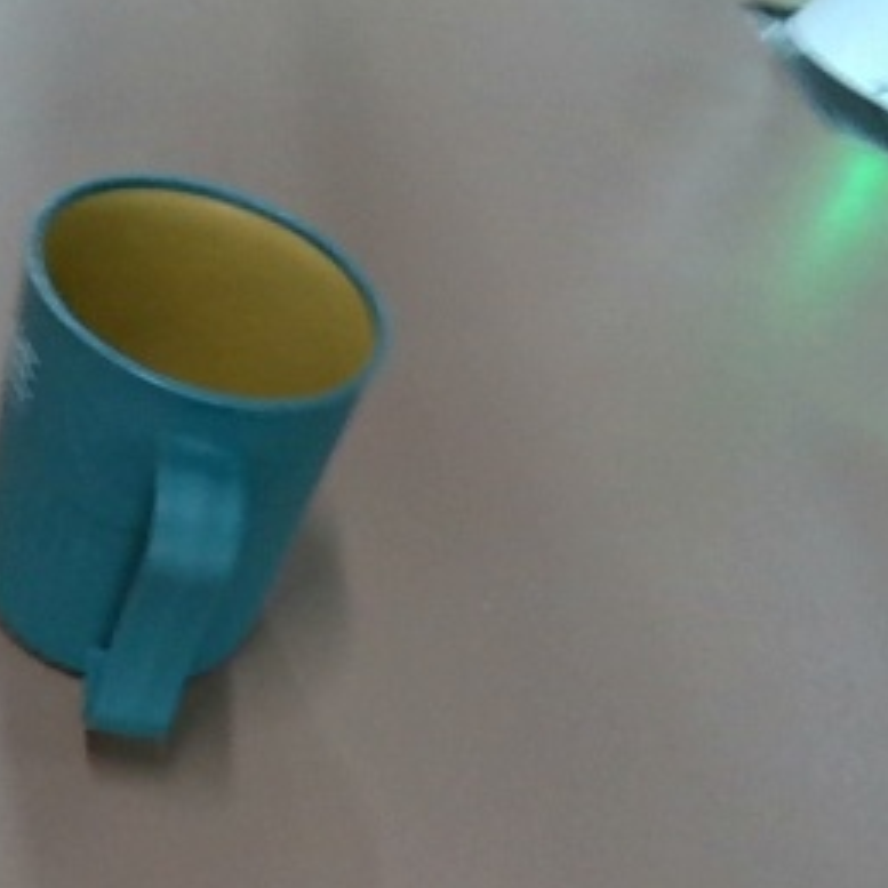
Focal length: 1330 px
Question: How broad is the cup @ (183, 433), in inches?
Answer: 2.8 inches

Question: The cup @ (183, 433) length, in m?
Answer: 0.118 meters

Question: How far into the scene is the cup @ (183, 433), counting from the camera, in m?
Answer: 0.267 meters

